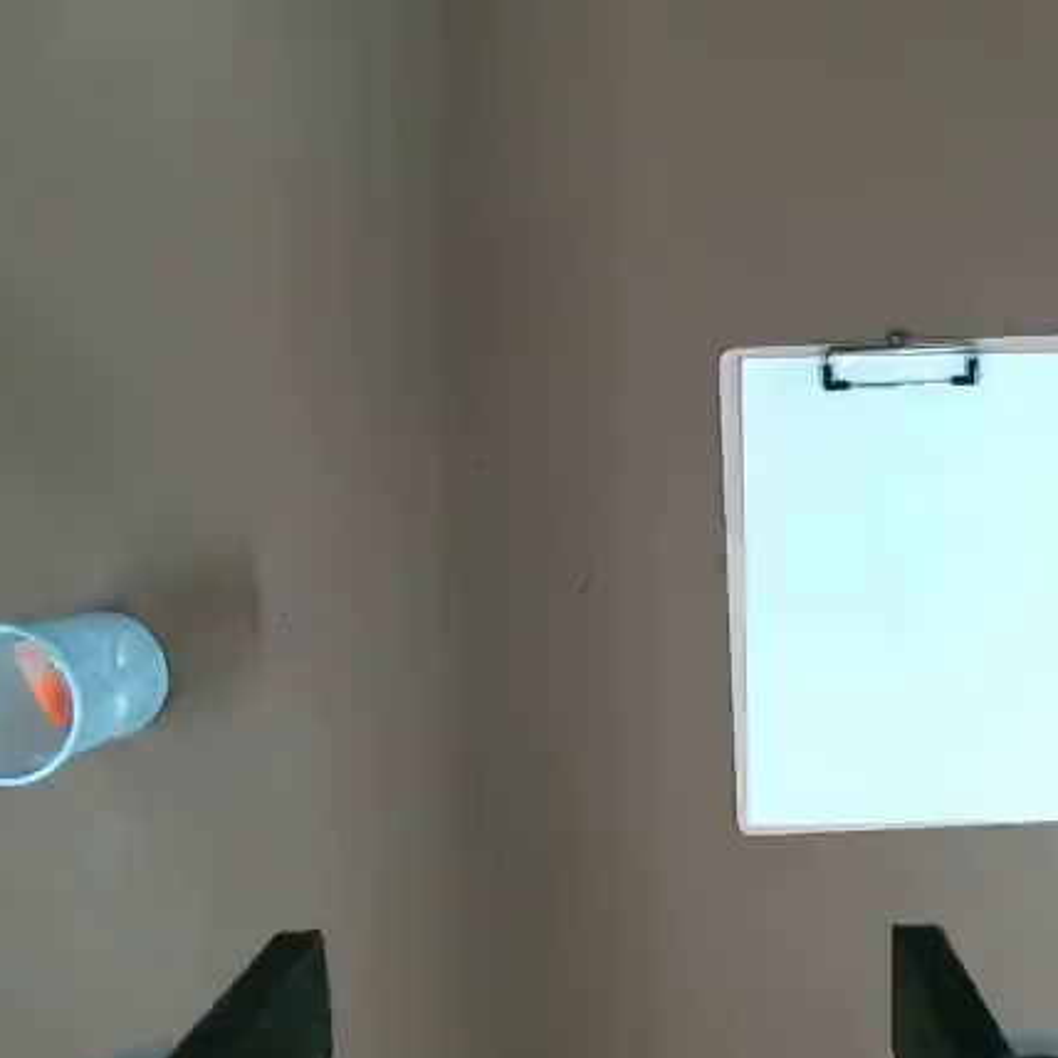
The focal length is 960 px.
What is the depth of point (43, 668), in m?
0.568
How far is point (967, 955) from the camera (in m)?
0.628
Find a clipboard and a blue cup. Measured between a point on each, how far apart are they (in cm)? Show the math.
Clipboard: at (908, 589), depth ≈ 60.4 cm
Blue cup: at (38, 700), depth ≈ 57.7 cm
Offset in the image plane ≈ 53.9 cm
Depth offset = 60.4 - 57.7 = 2.7 cm
Total distance = √(offset in the image plane² + depth offset²) = √(53.9² + 2.7²) = 54.0 cm
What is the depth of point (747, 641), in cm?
60.8
